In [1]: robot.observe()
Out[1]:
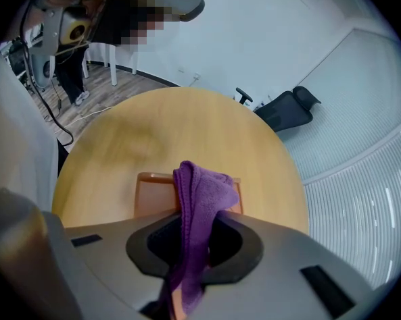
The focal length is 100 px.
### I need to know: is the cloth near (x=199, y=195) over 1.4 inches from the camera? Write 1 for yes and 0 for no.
1

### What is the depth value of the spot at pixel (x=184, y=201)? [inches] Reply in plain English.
Around 3.2 inches.

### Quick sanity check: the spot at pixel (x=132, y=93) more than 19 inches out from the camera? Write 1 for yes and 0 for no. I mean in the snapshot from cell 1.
1

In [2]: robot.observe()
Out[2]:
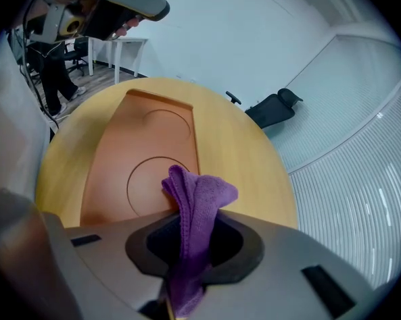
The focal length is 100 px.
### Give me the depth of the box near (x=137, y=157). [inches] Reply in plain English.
Approximately 4.6 inches.

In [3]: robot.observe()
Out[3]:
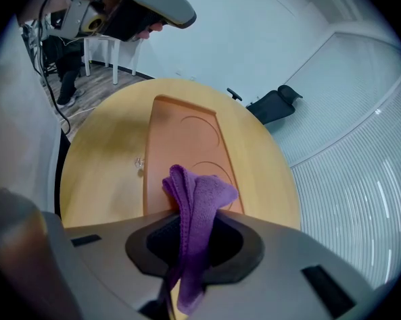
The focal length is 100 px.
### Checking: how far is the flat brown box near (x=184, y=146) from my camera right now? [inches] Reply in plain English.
Around 6.2 inches.

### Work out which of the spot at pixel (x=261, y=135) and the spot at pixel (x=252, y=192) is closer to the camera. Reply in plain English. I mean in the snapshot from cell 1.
Closer: the spot at pixel (x=252, y=192)

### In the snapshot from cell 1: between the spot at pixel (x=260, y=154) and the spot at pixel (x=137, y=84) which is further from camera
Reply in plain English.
The spot at pixel (x=137, y=84) is more distant.

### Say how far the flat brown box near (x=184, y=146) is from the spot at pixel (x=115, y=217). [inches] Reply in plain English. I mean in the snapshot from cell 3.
approx 6.3 inches

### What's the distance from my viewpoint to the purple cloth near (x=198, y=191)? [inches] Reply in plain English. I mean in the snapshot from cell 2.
I'd estimate 3.6 inches.

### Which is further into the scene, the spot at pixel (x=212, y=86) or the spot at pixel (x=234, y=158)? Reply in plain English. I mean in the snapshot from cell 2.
I think the spot at pixel (x=212, y=86).

